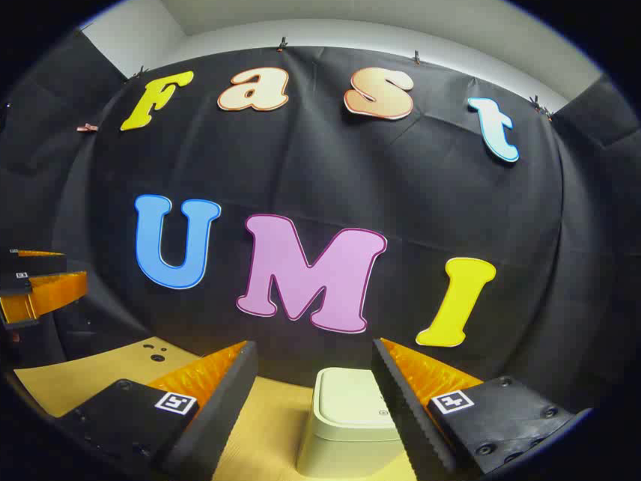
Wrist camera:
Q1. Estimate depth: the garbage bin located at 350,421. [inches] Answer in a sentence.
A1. The garbage bin located at 350,421 sits 9.6 in from the camera.

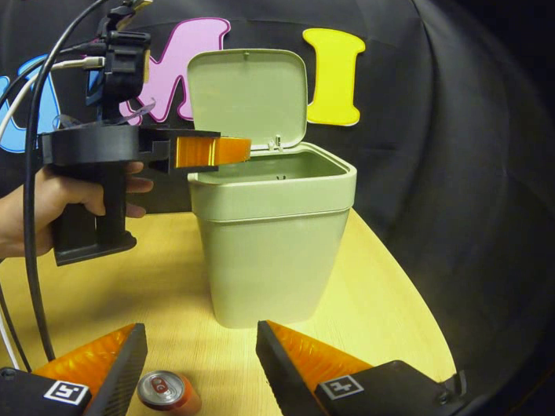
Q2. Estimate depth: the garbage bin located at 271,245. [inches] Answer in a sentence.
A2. The garbage bin located at 271,245 sits 11.5 in from the camera.

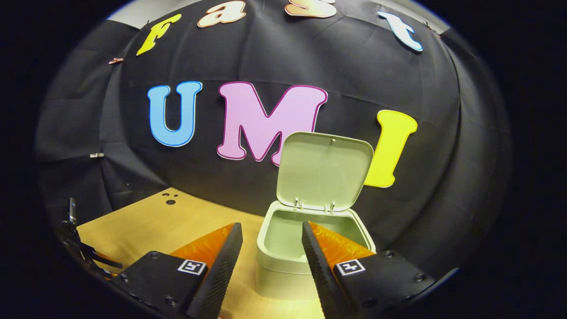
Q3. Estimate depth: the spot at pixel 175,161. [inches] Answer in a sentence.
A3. The spot at pixel 175,161 sits 24.4 in from the camera.

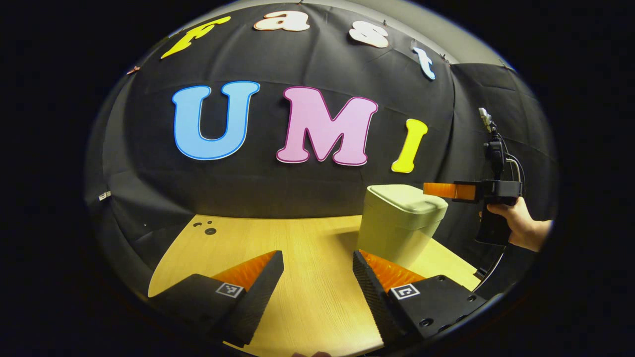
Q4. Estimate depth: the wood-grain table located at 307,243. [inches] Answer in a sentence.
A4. The wood-grain table located at 307,243 sits 21.1 in from the camera.

